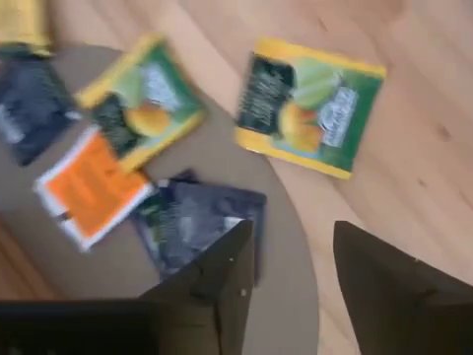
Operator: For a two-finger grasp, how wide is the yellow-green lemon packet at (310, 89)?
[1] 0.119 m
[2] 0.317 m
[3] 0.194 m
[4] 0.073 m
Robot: 4
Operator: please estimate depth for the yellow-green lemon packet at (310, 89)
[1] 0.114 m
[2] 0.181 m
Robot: 2
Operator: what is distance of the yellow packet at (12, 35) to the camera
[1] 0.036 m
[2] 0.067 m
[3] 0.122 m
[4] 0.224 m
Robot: 4
